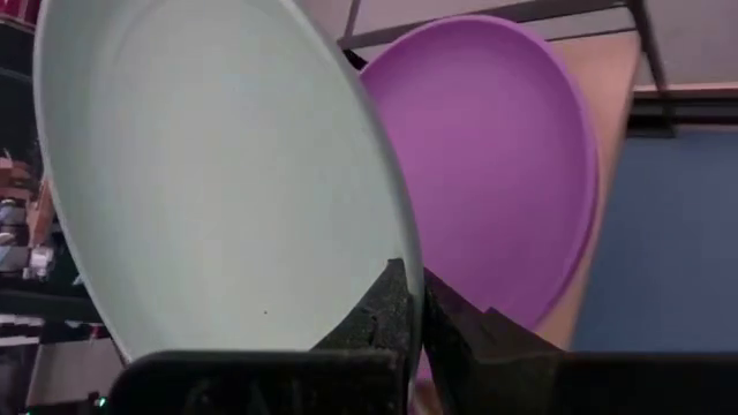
As the crow flies, the purple plate at pixel (496, 161) to the spot at pixel (219, 54) is 144 mm.
The purple plate at pixel (496, 161) lies at roughly 203 mm from the camera.
In this image, the depth of the spot at pixel (496, 345) is roughly 61 mm.
The distance from the camera to the spot at pixel (219, 54) is 130 mm.
The spot at pixel (409, 134) and the spot at pixel (216, 81) sit about 141 mm from each other.
Taking the spot at pixel (409, 134) as the reference, the spot at pixel (42, 268) is farther away by 1827 mm.
